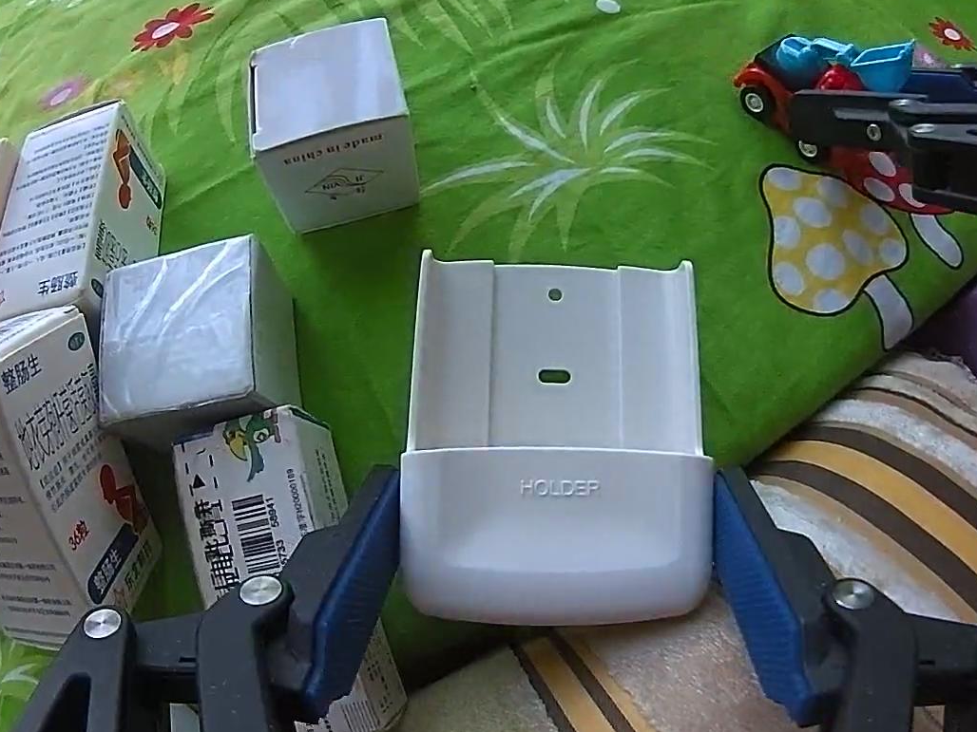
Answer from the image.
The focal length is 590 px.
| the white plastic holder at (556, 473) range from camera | 10.8 cm |
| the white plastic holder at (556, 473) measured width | 6.3 cm |
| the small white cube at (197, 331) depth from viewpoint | 11.3 cm |
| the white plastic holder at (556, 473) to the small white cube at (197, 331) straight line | 8.4 cm |
